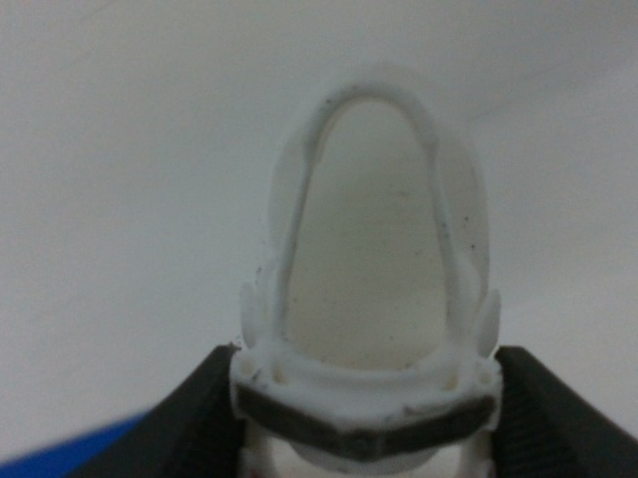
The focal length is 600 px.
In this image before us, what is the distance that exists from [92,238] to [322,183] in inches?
4.76

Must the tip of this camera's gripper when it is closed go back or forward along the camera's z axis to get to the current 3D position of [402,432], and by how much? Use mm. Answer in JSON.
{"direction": "back", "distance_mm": 18}

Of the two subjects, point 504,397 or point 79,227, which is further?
point 79,227

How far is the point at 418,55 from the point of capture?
0.220 meters

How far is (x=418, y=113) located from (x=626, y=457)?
0.156 metres

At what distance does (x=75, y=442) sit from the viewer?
0.246m

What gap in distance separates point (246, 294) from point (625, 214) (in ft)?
0.444

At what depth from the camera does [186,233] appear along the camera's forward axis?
240 mm

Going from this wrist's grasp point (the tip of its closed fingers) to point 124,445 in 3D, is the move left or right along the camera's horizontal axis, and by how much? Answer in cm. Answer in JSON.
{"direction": "left", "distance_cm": 3.5}

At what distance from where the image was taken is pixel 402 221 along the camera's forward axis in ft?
0.554

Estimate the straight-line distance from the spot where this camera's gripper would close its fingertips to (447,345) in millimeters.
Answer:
20

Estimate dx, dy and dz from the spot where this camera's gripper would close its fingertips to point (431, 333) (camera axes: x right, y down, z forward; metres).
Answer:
(0.020, -0.007, 0.035)

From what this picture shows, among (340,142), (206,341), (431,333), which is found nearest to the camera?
(431,333)

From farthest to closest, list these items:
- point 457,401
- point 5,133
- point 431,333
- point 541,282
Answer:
1. point 5,133
2. point 541,282
3. point 431,333
4. point 457,401

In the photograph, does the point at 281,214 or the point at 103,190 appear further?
the point at 103,190

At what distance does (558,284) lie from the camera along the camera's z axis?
202mm

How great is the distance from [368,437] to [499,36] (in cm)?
16.5

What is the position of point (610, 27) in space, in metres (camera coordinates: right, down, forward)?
(0.099, -0.072, 0.204)

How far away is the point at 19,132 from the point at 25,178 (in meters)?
0.020

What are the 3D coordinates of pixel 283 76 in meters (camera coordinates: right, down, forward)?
(-0.014, -0.063, 0.233)

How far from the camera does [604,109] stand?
0.664ft

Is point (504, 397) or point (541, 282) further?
point (541, 282)

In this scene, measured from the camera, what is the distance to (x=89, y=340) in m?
0.248

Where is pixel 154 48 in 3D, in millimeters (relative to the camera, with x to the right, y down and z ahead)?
(-67, -78, 249)

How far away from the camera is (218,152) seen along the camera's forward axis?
0.782 ft

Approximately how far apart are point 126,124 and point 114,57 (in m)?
0.029

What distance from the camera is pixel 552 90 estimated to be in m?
0.207
